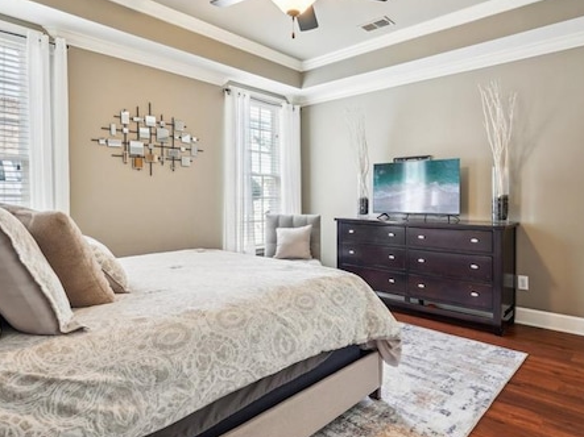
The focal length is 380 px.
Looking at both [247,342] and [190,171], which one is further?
[190,171]

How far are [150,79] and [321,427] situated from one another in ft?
10.9

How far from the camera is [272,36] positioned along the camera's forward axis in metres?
3.96

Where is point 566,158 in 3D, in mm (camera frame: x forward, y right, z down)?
(3263, 2411, -530)

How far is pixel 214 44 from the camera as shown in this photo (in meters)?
3.82

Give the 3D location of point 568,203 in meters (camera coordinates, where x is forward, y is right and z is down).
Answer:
(3.27, 2.43, -0.14)

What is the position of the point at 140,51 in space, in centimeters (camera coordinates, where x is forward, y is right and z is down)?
(356, -142, -157)

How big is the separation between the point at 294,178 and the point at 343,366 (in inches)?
131

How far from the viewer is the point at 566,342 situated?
310 centimetres

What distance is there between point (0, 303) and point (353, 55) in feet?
13.3

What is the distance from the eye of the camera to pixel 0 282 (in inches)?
47.6

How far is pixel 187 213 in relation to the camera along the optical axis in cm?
407

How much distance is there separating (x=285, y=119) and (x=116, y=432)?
14.3ft

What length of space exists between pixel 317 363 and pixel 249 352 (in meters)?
0.47

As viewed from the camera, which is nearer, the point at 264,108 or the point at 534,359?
the point at 534,359

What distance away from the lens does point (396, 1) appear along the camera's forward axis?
3.19 meters

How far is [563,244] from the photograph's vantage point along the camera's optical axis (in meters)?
3.32

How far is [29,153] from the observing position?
3.02m

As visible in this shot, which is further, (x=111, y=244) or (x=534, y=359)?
(x=111, y=244)

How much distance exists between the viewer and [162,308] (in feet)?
5.11

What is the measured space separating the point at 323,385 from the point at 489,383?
127 centimetres

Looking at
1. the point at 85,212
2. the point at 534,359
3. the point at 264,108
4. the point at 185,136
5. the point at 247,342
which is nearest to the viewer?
the point at 247,342

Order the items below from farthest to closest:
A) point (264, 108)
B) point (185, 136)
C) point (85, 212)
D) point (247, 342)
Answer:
point (264, 108) > point (185, 136) > point (85, 212) > point (247, 342)
